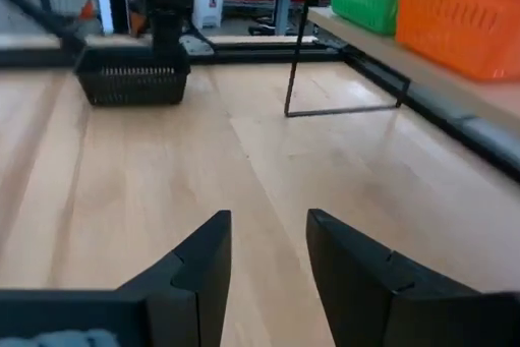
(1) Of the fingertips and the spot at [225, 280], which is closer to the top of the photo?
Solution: The fingertips are nearer the top of the photo than the spot at [225, 280].
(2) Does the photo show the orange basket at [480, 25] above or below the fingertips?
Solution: The orange basket at [480, 25] appears above the fingertips in the photo.
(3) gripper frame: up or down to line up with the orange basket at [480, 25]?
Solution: Move the gripper up.
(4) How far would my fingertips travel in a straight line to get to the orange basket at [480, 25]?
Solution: That's about 21.4 cm.
